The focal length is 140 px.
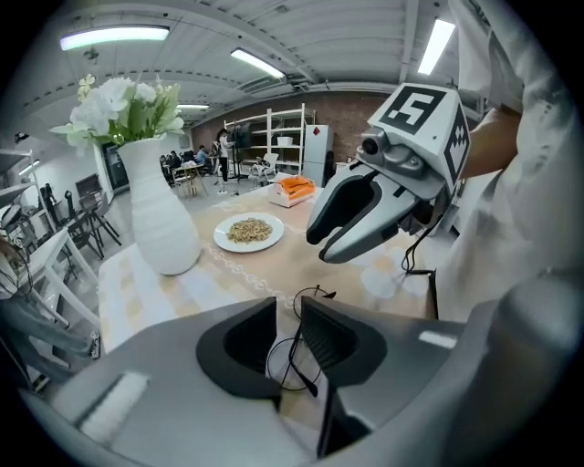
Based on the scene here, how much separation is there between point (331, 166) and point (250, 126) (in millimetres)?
2621

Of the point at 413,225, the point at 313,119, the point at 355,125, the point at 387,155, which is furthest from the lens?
the point at 313,119

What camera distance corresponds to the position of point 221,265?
0.712ft

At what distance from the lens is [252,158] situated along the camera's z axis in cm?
395.5

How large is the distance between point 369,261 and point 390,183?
17.7cm

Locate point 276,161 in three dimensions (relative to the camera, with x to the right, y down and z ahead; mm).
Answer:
(-256, -1842, 3433)

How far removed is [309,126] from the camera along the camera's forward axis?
8.943ft

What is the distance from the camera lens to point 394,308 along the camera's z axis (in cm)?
15.3

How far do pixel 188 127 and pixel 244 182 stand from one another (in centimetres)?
446.5

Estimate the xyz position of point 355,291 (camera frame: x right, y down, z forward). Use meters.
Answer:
(0.103, 0.092, 0.183)

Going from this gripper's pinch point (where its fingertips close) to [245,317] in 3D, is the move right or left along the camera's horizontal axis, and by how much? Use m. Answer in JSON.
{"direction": "left", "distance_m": 0.032}

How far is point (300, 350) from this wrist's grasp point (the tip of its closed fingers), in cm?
7.7

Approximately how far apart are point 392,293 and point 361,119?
154.91 inches

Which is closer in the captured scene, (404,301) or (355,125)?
(404,301)

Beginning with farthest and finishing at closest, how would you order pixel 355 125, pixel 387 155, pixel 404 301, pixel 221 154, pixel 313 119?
pixel 221 154 → pixel 313 119 → pixel 355 125 → pixel 404 301 → pixel 387 155

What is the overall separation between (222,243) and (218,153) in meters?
4.29

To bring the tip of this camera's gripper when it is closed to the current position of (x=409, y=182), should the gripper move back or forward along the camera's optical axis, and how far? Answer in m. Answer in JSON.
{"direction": "back", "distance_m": 0.021}

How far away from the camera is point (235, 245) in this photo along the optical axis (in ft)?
0.83

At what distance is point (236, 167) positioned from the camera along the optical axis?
399.4 cm

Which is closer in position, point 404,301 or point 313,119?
point 404,301

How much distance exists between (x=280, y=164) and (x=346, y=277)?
3.77 meters

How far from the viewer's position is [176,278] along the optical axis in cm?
18.3

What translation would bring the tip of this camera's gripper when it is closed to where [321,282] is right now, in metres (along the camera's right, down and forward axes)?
(0.046, 0.026, 0.088)

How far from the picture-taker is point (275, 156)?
2862 millimetres

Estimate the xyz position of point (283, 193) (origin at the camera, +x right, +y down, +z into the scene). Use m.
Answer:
(-0.010, -0.114, 0.414)

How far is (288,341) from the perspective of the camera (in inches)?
5.04

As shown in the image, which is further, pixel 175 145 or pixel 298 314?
pixel 175 145
